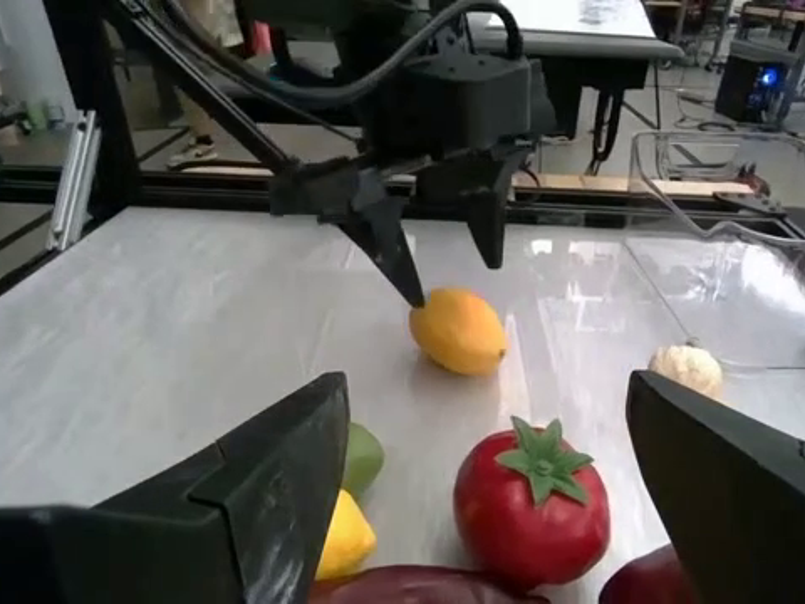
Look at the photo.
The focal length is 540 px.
Operator: Under 300 millimetres from my fingertips to the tomato at pixel x=529, y=492?
A) No
B) Yes
Robot: B
Operator: What translation, sideways and vertical only, points the jaws at the lemon at pixel x=351, y=536?
A) 48 millimetres left, 122 millimetres down
B) 48 millimetres left, 122 millimetres up
C) 48 millimetres right, 122 millimetres up
D) 48 millimetres right, 122 millimetres down
Robot: A
Operator: Compute the distance along the gripper's forward axis from the finger tips to the lemon at pixel x=351, y=536.
A) 92 millimetres
B) 145 millimetres
Robot: A
